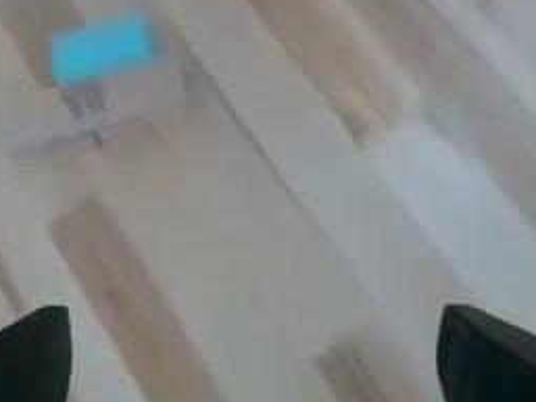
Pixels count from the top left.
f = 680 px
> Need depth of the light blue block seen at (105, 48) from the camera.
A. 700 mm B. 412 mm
B. 412 mm
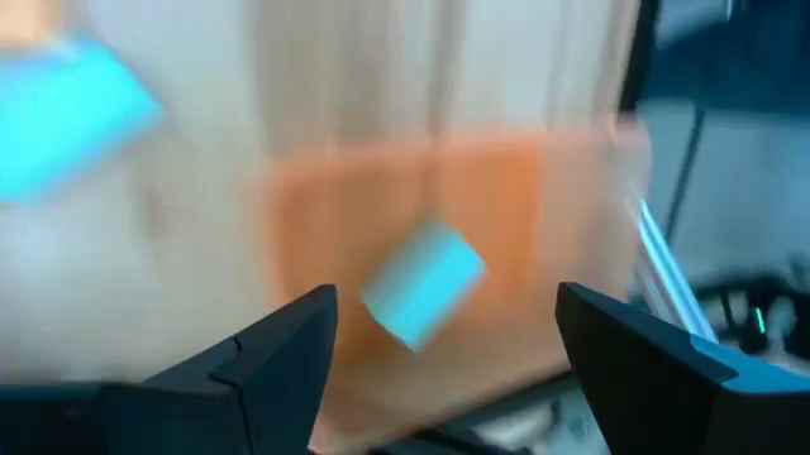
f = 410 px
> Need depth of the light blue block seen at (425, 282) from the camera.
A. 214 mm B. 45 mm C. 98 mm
A. 214 mm
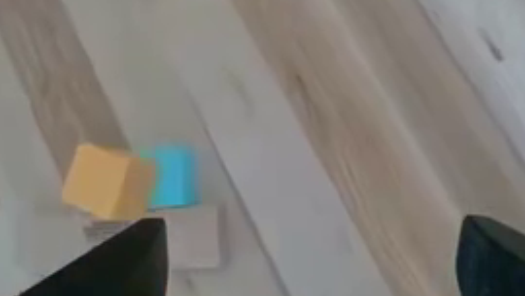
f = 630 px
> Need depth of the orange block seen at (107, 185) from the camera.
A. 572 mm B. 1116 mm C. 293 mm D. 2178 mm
C. 293 mm
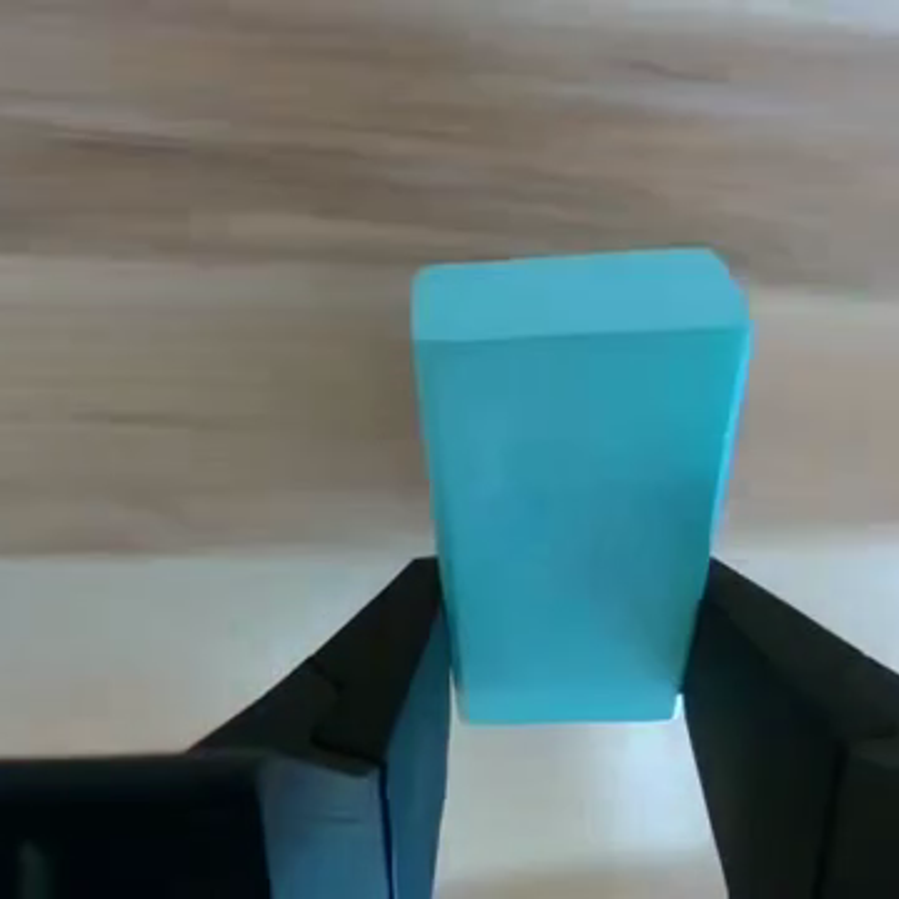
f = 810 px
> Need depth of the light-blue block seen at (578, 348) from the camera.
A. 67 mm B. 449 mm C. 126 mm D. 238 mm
A. 67 mm
